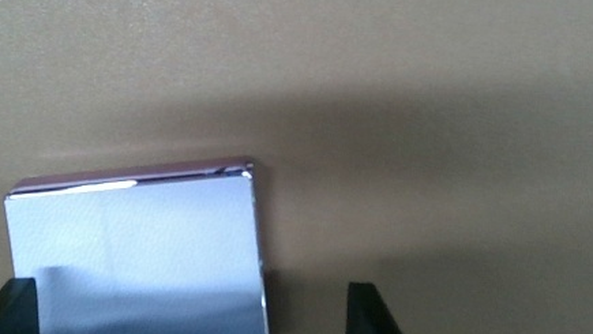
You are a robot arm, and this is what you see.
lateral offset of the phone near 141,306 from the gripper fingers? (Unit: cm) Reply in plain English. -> 1.7cm to the left to line up with the phone near 141,306.
